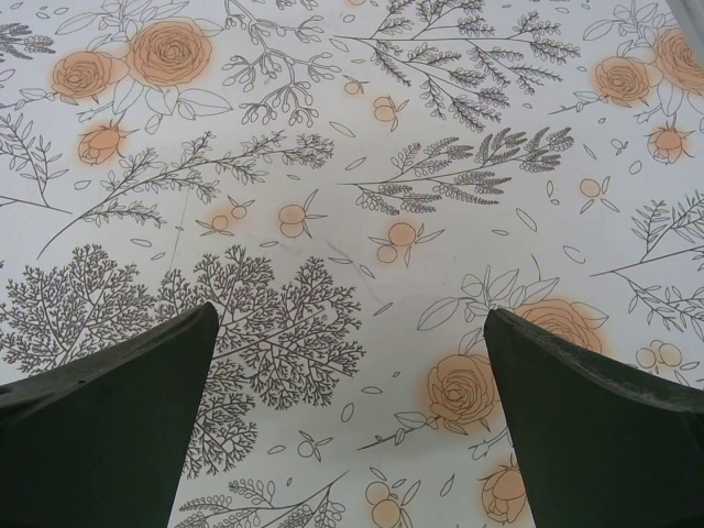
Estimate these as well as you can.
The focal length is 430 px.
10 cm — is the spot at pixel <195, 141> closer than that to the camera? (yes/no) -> no
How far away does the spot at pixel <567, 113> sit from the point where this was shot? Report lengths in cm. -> approx. 20.5 cm
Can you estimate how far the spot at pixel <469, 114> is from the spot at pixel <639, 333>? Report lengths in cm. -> approx. 12.0 cm
